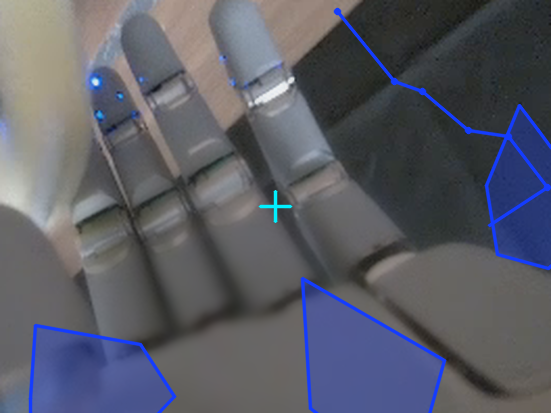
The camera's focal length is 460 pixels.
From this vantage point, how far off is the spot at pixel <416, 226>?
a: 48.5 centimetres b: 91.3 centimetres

a

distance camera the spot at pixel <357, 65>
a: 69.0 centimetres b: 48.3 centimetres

b

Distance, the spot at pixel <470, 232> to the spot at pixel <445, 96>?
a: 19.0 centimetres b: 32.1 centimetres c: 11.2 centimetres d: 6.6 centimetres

c

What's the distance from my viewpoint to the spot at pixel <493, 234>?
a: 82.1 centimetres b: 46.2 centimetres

b

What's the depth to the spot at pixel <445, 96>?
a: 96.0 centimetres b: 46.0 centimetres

b

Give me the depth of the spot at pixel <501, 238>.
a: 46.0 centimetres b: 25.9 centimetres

a

